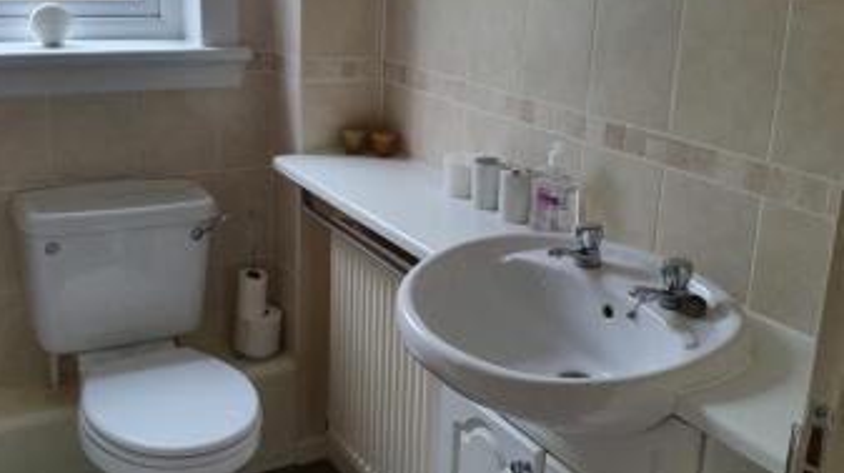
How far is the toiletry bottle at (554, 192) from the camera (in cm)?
179.5
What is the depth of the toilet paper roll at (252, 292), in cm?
253.4
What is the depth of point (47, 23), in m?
2.277
